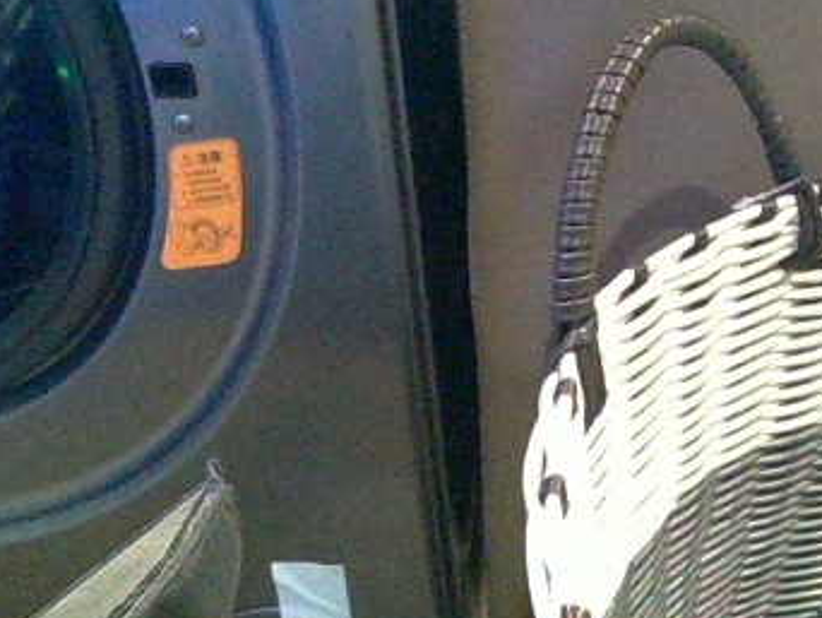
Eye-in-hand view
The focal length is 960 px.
- Would a gripper entering from the right border of the photo reach the basket at pixel <803, 412> sooner than one entering from the left border?
- yes
- Which way must the camera pan, right or left, for the washing machine at pixel <92, 234> to arrive at the middle of the frame?
- left
- To slide the basket at pixel <803, 412> toward the centre of the photo, which side of it should I push, right or left?
- right
